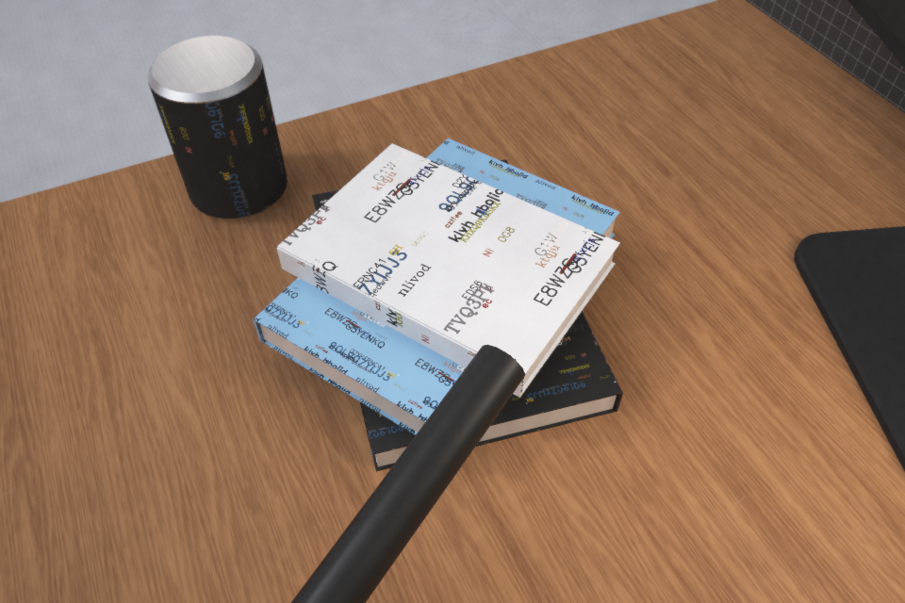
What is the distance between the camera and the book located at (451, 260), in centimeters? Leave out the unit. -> 46
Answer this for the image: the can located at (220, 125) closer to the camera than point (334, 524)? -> no
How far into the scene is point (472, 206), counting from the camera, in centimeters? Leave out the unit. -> 48
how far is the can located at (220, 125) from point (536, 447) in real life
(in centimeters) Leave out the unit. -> 29
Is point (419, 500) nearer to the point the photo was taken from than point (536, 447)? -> yes
